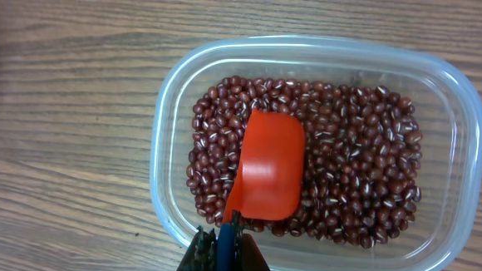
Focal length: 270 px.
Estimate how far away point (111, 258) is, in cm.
22.7
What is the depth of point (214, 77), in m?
0.16
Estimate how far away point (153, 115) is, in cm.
21.7
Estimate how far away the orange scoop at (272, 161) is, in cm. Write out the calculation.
Actual size ≈ 5.8 cm
Edge pixels: (258, 218), (285, 114)
Apparent size = √((285 - 258)² + (218 - 114)²) = 107 px
Depth = focal length × actual size / apparent size = 270 × 5.8 / 107 = 14.6 cm
